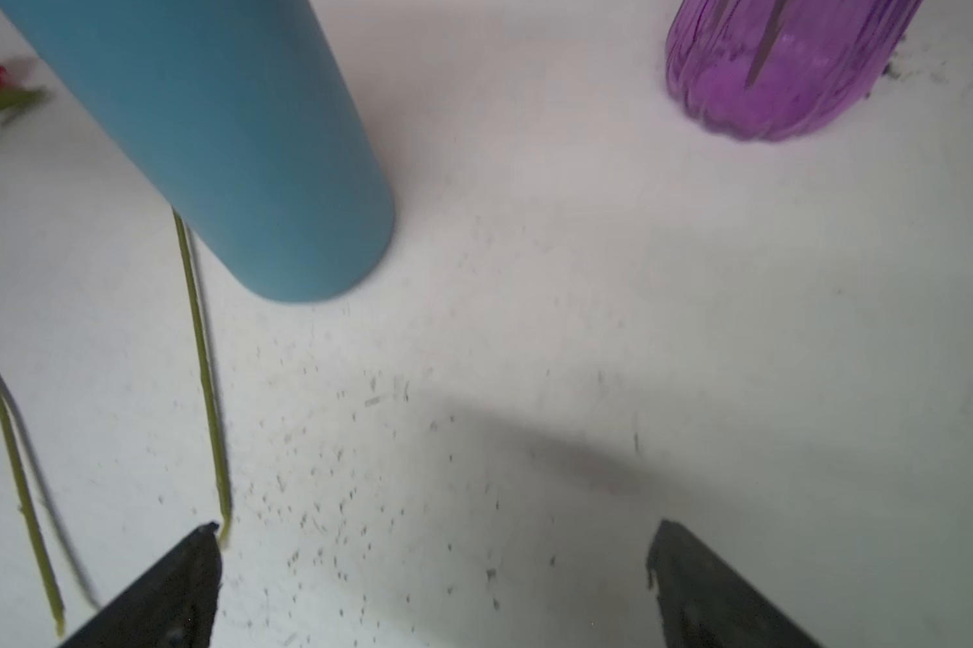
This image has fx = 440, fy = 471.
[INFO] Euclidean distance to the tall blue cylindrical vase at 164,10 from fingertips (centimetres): 14.7
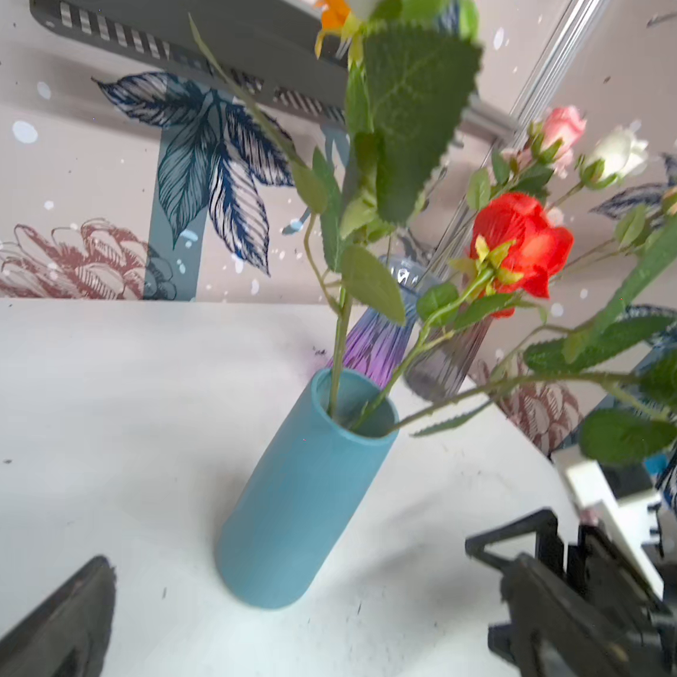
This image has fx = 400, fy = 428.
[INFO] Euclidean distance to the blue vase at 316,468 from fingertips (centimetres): 18.2
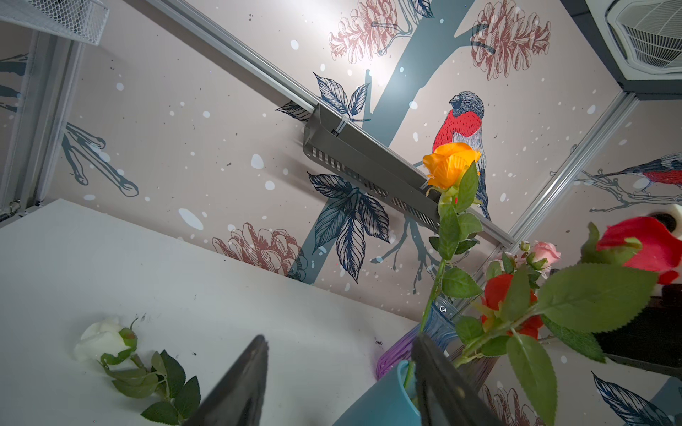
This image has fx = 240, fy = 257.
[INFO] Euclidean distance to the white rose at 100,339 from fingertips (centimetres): 37.0
